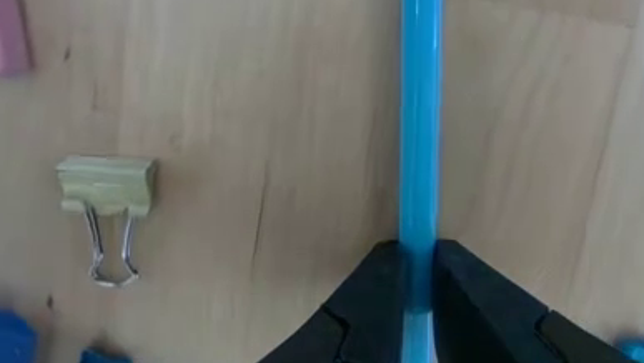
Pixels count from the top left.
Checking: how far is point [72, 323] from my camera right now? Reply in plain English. The range from the camera to point [72, 323] is 9.6 centimeters.
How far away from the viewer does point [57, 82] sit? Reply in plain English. Measured from the camera, point [57, 82] is 8.7 centimeters away.
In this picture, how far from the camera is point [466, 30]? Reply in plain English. Point [466, 30] is at a depth of 9.0 centimeters.
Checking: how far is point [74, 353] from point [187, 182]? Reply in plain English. A string stretched from point [74, 353] to point [187, 182] would measure 3.7 centimeters.
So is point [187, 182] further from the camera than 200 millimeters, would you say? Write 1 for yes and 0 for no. 0
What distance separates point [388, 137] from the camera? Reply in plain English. Looking through the camera, point [388, 137] is about 9.3 centimeters away.
